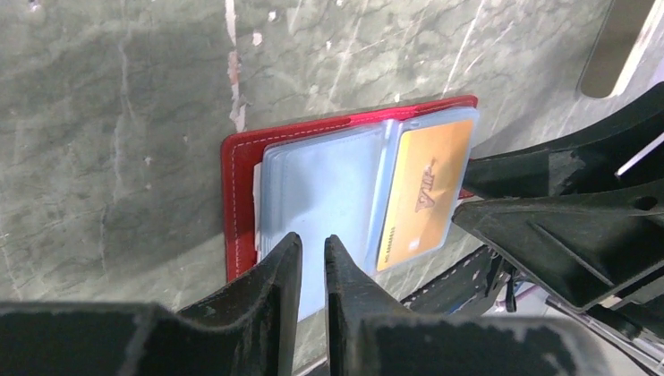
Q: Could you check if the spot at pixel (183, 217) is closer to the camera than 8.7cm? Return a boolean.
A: False
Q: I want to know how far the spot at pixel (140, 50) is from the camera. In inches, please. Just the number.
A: 4.2
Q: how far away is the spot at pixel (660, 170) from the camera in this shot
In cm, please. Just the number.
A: 19.8
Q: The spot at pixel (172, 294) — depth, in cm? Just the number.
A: 14.9
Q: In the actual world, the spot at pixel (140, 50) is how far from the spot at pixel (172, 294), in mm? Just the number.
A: 91
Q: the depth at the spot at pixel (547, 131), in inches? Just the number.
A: 13.3
